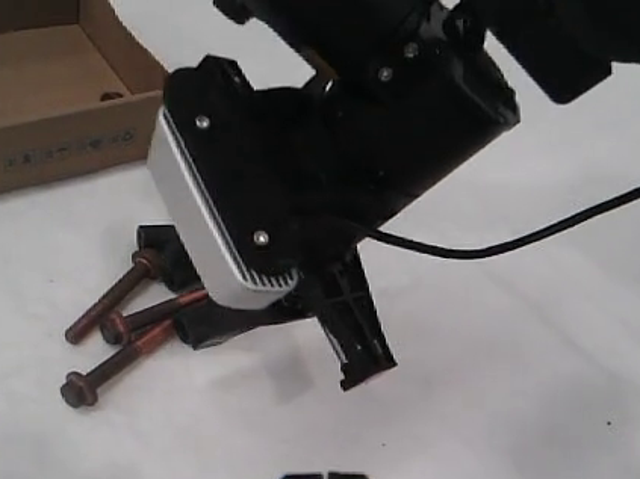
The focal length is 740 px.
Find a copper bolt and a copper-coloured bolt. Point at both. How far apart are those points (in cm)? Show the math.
Copper bolt: pixel (146, 263), depth ≈ 42.2 cm
Copper-coloured bolt: pixel (120, 325), depth ≈ 39.0 cm
Gap in the image plane ≈ 3.6 cm
Depth gap = 42.2 − 39.0 = 3.2 cm
Distance = √(gap in the image plane² + depth gap²) = √(3.6² + 3.2²) = 4.8 cm
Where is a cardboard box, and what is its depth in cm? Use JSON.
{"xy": [41, 59], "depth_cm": 50.5}
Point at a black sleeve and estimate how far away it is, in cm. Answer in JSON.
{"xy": [627, 30], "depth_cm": 21.7}
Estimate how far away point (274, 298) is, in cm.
24.8
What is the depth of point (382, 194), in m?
0.266
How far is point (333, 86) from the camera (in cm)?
25.5
